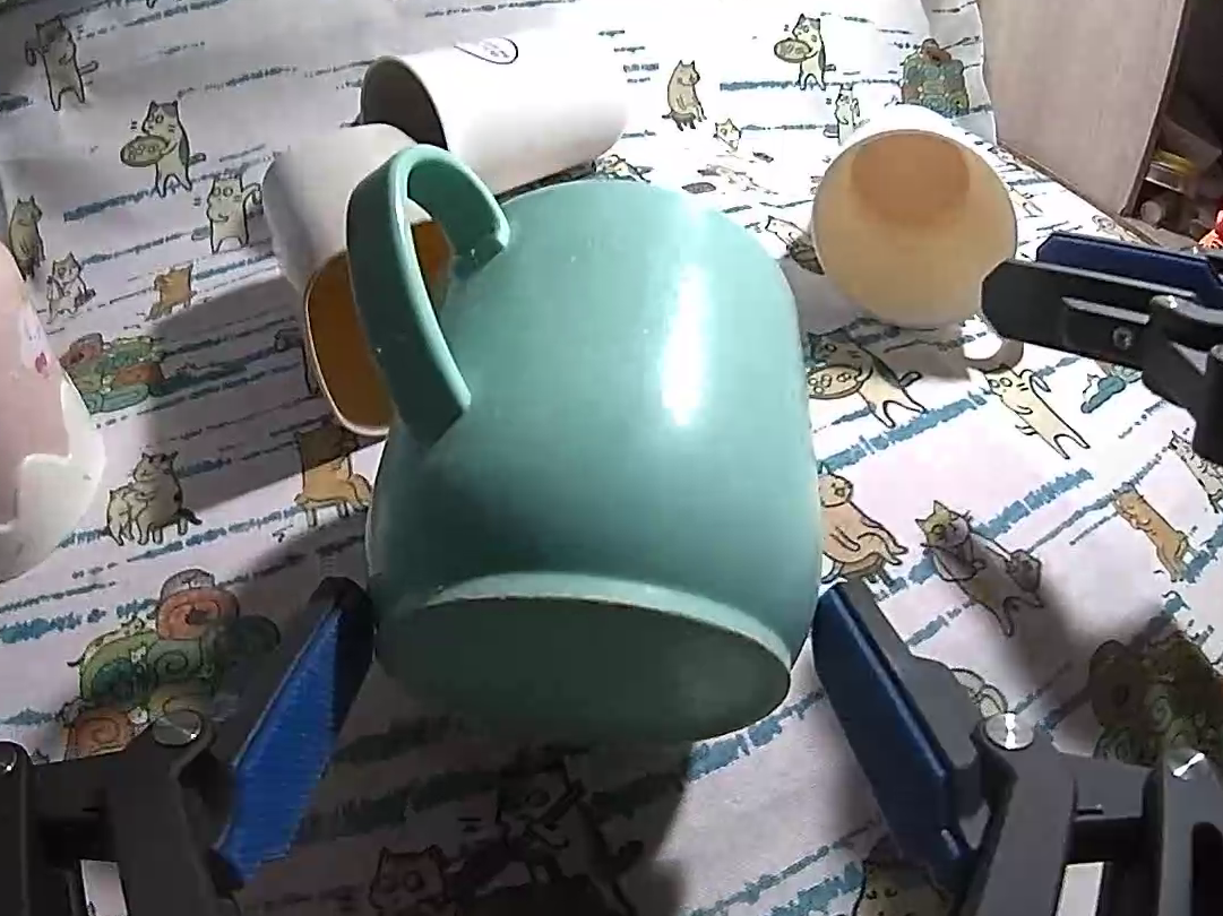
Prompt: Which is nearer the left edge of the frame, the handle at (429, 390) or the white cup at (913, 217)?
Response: the handle

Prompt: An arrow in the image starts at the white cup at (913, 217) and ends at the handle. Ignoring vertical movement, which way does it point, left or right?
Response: left

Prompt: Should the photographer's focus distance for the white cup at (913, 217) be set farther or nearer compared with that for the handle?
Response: farther

